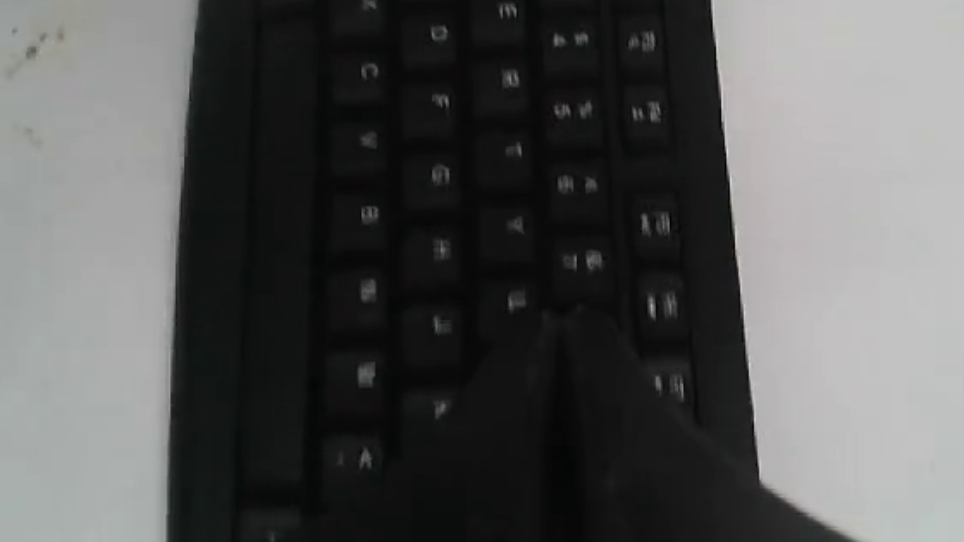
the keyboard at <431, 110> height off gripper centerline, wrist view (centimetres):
up: 1.1
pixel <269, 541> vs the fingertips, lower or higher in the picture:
lower
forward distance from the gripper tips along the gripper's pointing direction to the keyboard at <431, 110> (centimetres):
11.7
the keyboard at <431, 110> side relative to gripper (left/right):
left
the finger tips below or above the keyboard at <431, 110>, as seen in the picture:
below
